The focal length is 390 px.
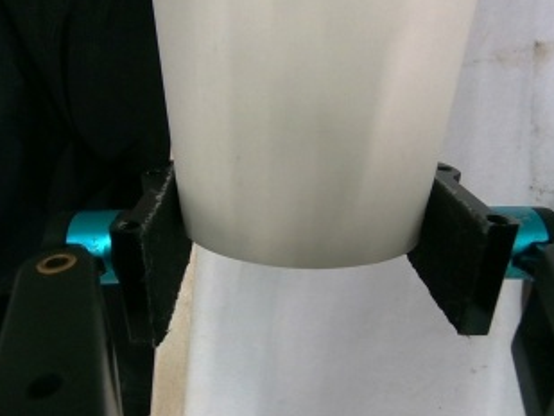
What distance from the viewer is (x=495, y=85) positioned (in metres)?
0.171

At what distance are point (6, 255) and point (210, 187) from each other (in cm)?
28.1

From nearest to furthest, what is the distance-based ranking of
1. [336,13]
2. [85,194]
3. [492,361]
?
[336,13], [492,361], [85,194]

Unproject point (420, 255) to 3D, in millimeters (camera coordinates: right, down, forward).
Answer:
(29, 10, 80)

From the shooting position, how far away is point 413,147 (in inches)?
2.38

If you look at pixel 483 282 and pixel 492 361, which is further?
pixel 492 361

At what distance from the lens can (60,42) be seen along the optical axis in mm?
280

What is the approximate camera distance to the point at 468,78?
17.1cm

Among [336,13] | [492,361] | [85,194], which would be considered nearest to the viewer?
[336,13]

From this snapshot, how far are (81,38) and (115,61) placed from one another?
0.029 m

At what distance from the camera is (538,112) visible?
170 millimetres

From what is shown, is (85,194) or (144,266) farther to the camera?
(85,194)

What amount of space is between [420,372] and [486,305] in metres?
0.117

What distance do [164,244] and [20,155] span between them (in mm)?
267

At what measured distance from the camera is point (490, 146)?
0.556ft

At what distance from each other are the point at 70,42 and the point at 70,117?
5.5 centimetres

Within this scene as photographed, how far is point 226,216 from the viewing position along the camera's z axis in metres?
0.062

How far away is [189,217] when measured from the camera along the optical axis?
2.72 inches

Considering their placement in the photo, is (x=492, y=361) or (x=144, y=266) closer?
(x=144, y=266)

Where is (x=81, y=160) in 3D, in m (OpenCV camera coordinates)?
(-0.154, -0.038, 0.302)

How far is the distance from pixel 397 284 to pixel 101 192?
239mm

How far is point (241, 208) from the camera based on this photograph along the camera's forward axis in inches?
2.38

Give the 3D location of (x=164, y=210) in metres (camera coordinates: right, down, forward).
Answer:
(-0.020, 0.000, 0.068)
